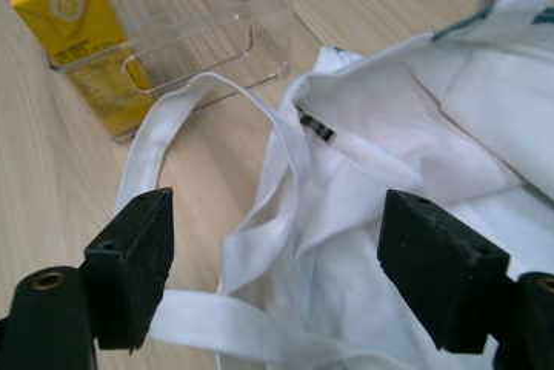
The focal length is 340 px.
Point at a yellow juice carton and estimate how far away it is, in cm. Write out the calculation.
Pixel: (76, 26)
Edges: (63, 73), (124, 33)
Size in pixels = sqrt((124 - 63)**2 + (73 - 33)**2) = 73 px
Physical size ~ 4.0 cm
Depth = focal length * physical size / size in pixels = 340 * 4.0 / 73 = 18.6 cm
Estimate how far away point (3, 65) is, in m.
0.30
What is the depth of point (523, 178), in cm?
20.3
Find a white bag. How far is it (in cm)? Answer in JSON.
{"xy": [445, 111], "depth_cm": 21.9}
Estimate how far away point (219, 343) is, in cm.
13.9
